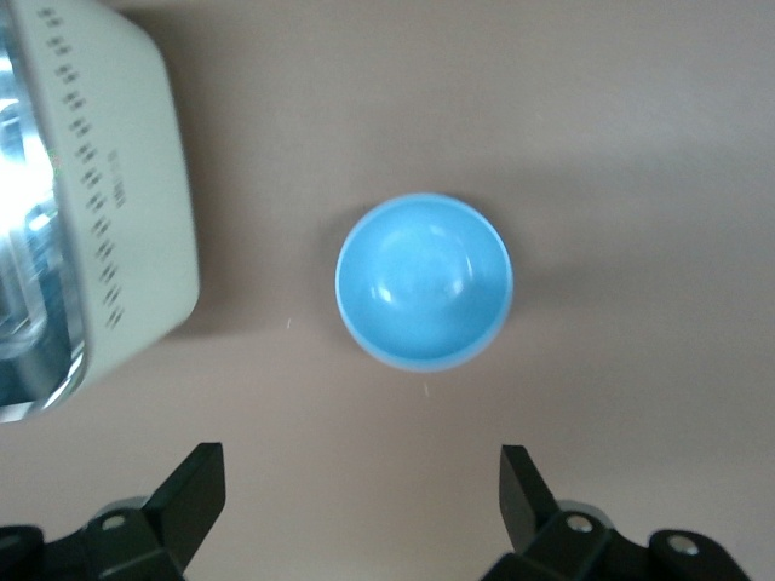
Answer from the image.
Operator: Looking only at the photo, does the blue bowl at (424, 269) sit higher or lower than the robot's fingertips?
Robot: higher
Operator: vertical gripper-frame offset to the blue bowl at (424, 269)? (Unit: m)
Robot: up by 0.064
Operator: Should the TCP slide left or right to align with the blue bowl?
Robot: right
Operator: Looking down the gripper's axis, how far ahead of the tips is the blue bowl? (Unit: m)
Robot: 0.234
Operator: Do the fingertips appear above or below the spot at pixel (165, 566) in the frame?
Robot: above
